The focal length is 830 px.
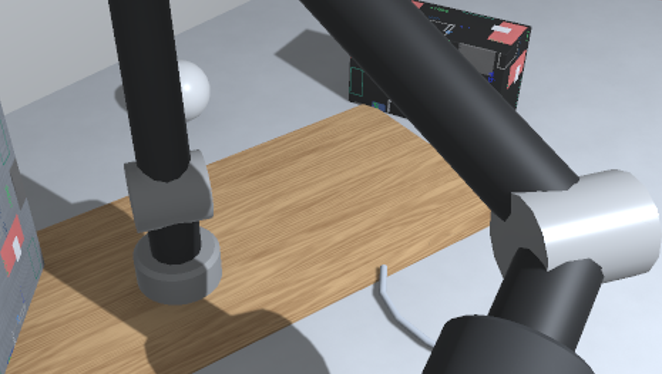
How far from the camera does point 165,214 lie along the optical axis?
62.2 cm

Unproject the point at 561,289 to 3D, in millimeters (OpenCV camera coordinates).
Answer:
(106, 47, 394)

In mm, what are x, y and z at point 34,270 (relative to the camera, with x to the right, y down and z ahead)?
(-251, 71, 684)

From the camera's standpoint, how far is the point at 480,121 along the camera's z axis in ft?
1.382

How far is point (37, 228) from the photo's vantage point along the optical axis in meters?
0.754

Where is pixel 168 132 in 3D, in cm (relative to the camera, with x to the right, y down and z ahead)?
(-11.9, -4.0, 60.2)

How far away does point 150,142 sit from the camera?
0.602 meters

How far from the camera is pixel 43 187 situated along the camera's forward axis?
804 mm

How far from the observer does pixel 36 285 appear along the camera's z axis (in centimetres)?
68.7

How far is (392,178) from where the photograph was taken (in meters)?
0.820

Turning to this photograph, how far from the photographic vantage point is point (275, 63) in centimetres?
100.4

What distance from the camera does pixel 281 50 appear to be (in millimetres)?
1029
